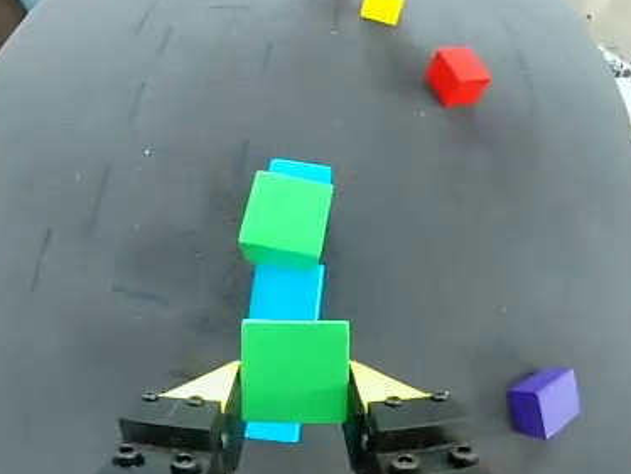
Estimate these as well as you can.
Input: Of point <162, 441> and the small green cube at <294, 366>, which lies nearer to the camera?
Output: Point <162, 441>.
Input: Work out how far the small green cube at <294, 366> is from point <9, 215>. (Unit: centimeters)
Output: 22.7cm.
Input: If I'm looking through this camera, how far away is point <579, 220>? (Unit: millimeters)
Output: 213mm.
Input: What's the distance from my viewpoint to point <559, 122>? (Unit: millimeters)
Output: 241mm.
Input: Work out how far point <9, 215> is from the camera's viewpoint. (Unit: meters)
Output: 0.178m.
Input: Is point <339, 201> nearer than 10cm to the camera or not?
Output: No.
